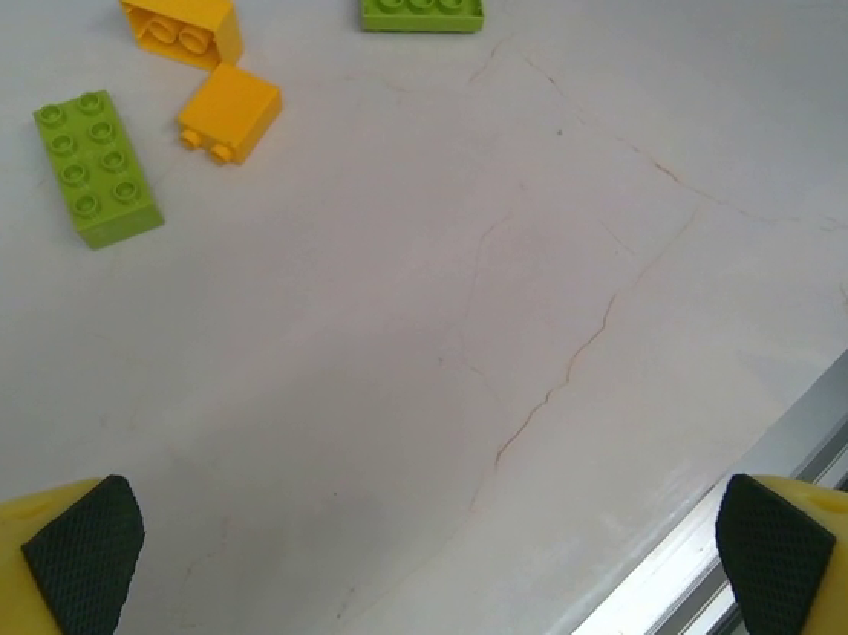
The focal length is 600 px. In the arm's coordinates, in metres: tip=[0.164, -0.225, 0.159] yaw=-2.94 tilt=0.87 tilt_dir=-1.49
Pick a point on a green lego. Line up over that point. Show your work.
Green lego: pixel (104, 188)
Where the gripper would land: (375, 532)
Offset right in the image ~ -0.114 m
Offset up in the image ~ 0.131 m
Image right, in the arm's axes = (cos(yaw), sin(yaw)) = (cos(-2.94), sin(-2.94)) = (-0.980, -0.200)
Image up, in the arm's axes = (-sin(yaw), cos(yaw)) = (0.200, -0.980)
Move = offset right * image right + offset up * image up = -0.114 * (-0.980, -0.200) + 0.131 * (0.200, -0.980) = (0.138, -0.106) m
Goal = tip + move = (0.164, -0.225) + (0.138, -0.106) = (0.302, -0.331) m
Distance to move = sqrt(0.138**2 + (-0.106)**2) = 0.174 m
Lined up already (within 0.02 m)? 0.174 >= 0.02, so no
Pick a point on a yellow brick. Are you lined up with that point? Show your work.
Yellow brick: pixel (182, 23)
Where the gripper would land: (375, 532)
Offset right in the image ~ -0.095 m
Offset up in the image ~ 0.218 m
Image right, in the arm's axes = (cos(yaw), sin(yaw)) = (cos(-2.94), sin(-2.94)) = (-0.980, -0.200)
Image up, in the arm's axes = (-sin(yaw), cos(yaw)) = (0.200, -0.980)
Move = offset right * image right + offset up * image up = -0.095 * (-0.980, -0.200) + 0.218 * (0.200, -0.980) = (0.137, -0.195) m
Goal = tip + move = (0.164, -0.225) + (0.137, -0.195) = (0.301, -0.420) m
Distance to move = sqrt(0.137**2 + (-0.195)**2) = 0.238 m
Lined up (within 0.02 m)? 0.238 >= 0.02, so no
